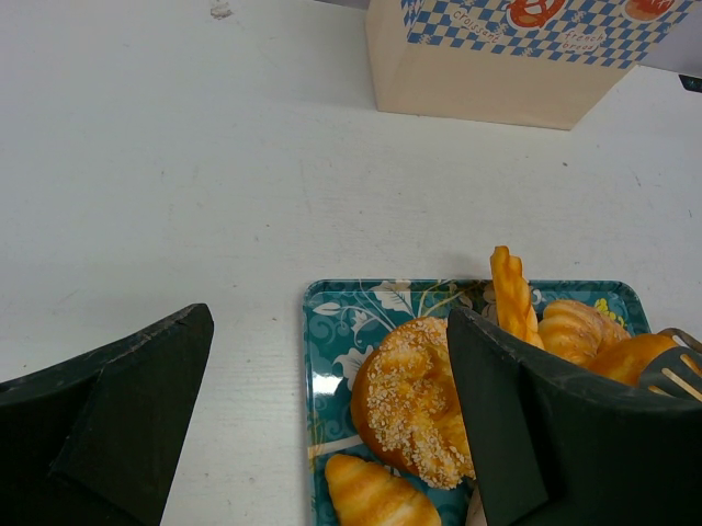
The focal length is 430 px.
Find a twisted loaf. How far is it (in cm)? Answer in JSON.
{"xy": [510, 289], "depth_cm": 37.2}
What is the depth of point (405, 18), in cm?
42.4
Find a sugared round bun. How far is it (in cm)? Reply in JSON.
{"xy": [417, 395], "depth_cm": 31.6}
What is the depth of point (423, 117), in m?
0.524
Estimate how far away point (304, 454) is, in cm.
35.2
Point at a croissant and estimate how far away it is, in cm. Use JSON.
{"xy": [373, 493], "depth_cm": 31.2}
